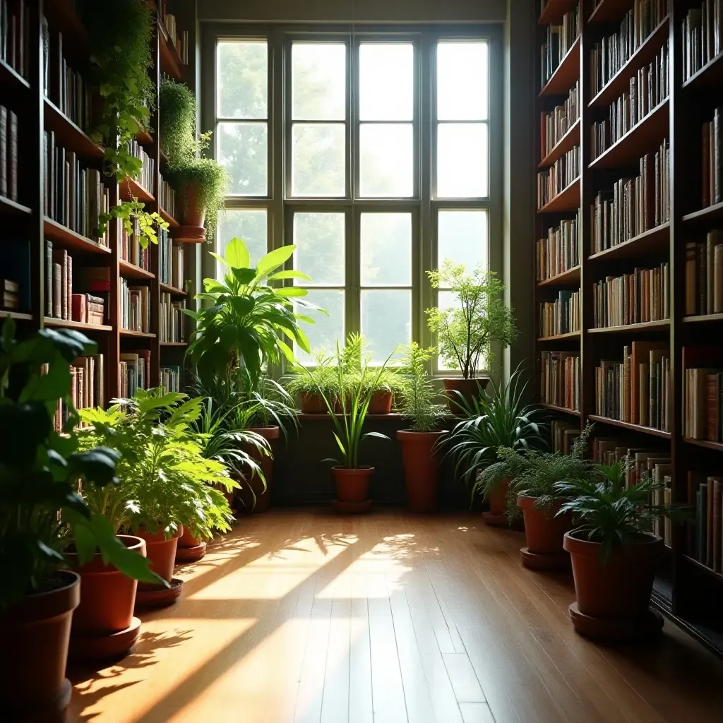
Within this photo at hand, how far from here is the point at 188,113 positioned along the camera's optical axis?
5043mm

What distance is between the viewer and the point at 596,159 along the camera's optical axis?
163 inches

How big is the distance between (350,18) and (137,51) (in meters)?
2.57

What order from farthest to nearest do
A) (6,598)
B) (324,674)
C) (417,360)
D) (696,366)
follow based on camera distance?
(417,360) → (696,366) → (324,674) → (6,598)

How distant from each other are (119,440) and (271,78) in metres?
4.05

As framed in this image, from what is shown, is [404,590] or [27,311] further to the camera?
[404,590]

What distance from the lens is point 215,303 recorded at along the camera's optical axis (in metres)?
5.03

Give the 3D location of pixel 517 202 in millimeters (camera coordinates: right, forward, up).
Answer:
(1159, 5688, 1180)

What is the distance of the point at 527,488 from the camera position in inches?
161

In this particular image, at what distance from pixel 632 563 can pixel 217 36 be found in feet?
16.3

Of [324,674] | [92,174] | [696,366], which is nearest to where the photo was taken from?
[324,674]

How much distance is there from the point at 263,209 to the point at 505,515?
295 centimetres

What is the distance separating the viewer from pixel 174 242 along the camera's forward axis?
5.50 m

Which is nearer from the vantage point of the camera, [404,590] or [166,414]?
[404,590]

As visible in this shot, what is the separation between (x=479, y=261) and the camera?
5957 mm

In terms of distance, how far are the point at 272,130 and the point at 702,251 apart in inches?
152

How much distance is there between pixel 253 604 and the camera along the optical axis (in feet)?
10.7

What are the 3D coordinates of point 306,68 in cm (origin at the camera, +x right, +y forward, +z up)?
(-43, 600, 230)

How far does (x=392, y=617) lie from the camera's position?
3.11 metres

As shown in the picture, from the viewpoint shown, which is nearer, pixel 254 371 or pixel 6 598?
pixel 6 598

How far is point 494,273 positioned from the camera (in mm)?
5324

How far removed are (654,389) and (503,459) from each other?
5.18ft

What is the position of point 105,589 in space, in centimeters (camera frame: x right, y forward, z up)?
(-89, 265, -79)
